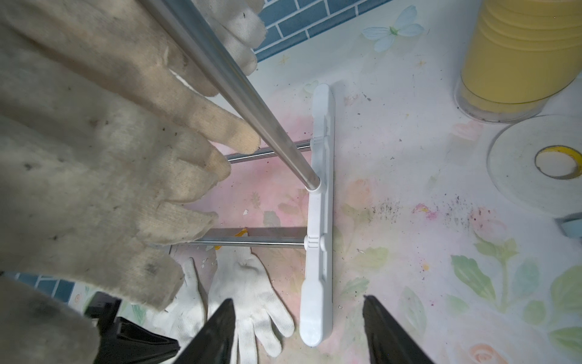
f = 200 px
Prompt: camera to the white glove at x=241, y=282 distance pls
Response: Roughly 34.8 cm.

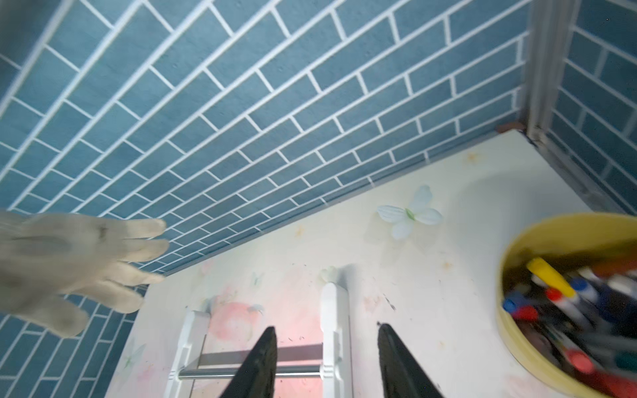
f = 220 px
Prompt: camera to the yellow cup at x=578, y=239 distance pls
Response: Roughly 18.6 cm.

